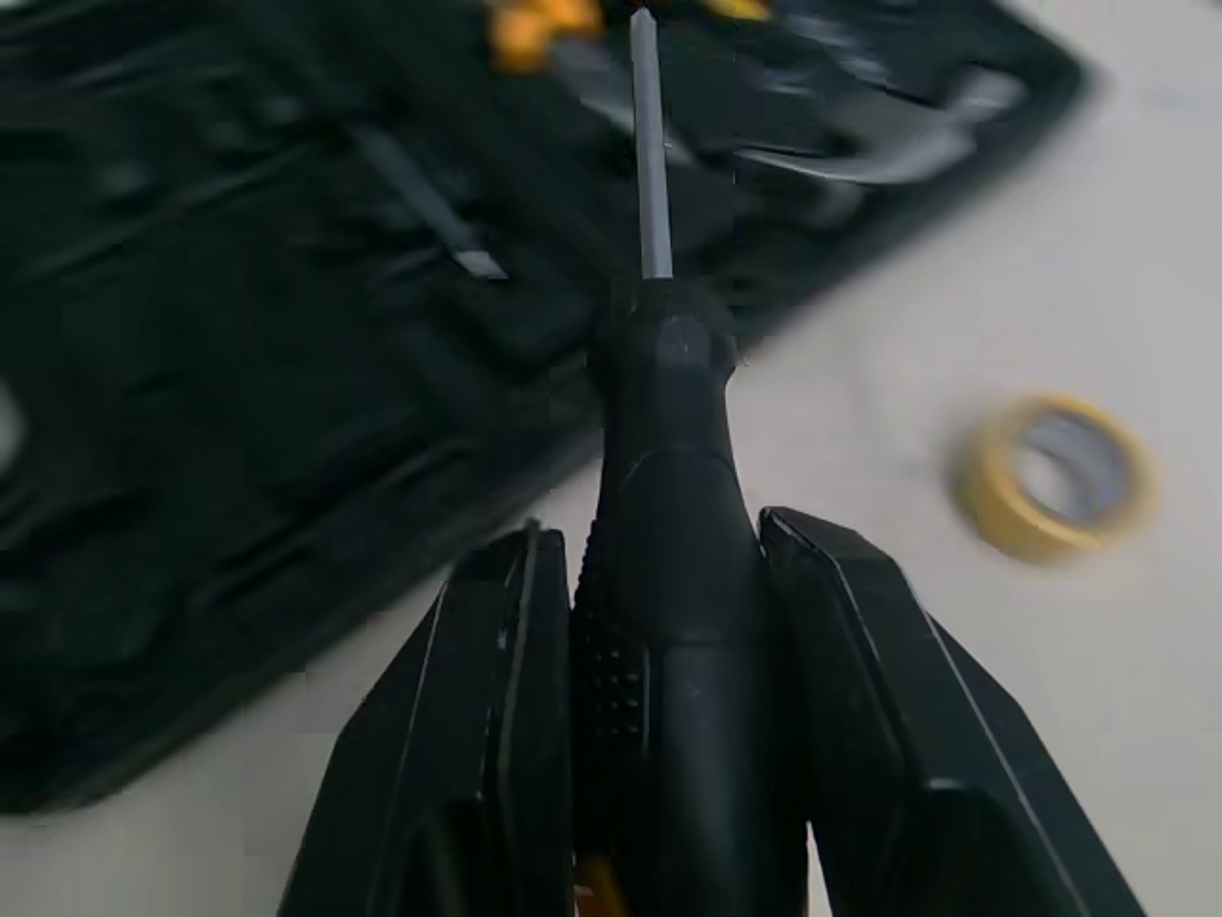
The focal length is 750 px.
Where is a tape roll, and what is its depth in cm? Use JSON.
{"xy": [1058, 482], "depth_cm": 21.3}
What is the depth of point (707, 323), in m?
0.102
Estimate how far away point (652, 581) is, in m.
0.076
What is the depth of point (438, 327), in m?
0.204
